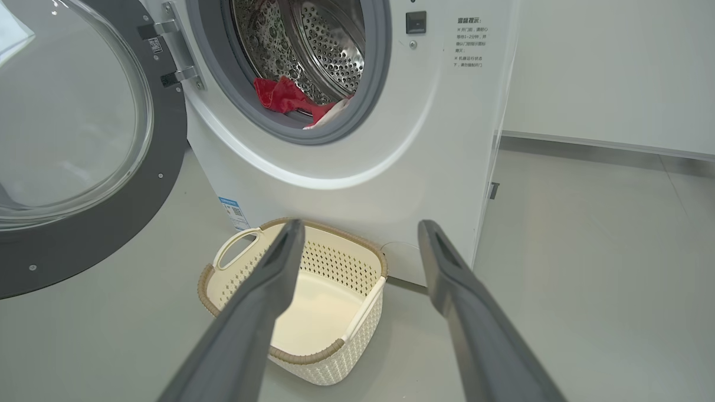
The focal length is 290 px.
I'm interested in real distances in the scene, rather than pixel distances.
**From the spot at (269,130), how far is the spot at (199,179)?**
Just about 78.9 cm.

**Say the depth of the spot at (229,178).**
It's about 65.5 cm away.

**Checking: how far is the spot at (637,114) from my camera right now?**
The depth is 80.6 cm.

